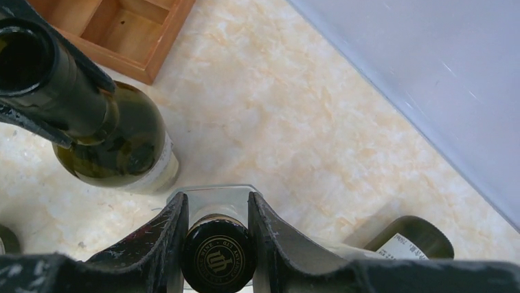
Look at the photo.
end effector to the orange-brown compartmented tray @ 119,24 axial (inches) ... 12.8
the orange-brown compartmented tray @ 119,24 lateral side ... left
